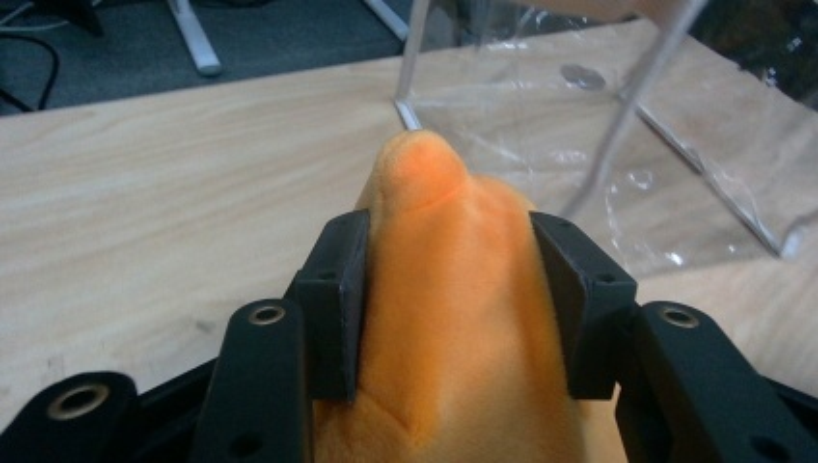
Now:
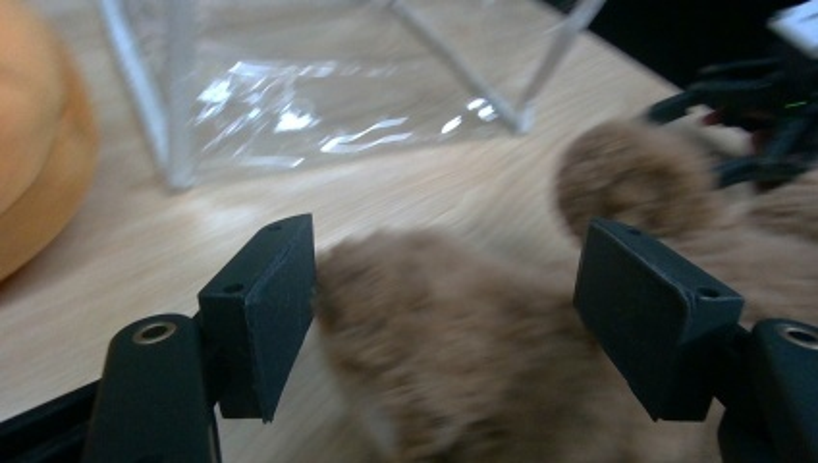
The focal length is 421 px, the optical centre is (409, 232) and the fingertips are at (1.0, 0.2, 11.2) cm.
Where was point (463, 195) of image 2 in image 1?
[736, 330]
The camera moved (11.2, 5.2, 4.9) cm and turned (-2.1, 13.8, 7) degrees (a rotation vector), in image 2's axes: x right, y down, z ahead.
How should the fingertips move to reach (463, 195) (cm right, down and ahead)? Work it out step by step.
Match in image 1: (736, 330)
Lens distortion: small
Without the rotation = (736, 330) rotated by (2.1, -13.8, -7) degrees = (602, 273)
Disparity in x = 602 − 463 = 139 px
Pixels from centre = 602 − 409 = 193 px
Depth = (focal length × move right − pixels from centre × move ahead) ÷ disparity = (421 × 11.2 − 193 × 4.9) ÷ 139 = (4715.2 − 945.7) ÷ 139 = 3769.5 ÷ 139 = 27.1 cm
Right of the camera = (x − centre x) × depth ÷ focal length = (463 − 409) × 27.1 ÷ 421 = 3.5 cm
Down from the camera = (y − centre y) × depth ÷ focal length = (195 − 232) × 27.1 ÷ 421 = -2.4 cm
From the fingertips = (right, down, depth) − fingertips = (3.5, -2.4, 27.1) − (1.0, 0.2, 11.2) = (2.5, -2.6, 15.9) cm
Would the fingertips close on that exact spot? no
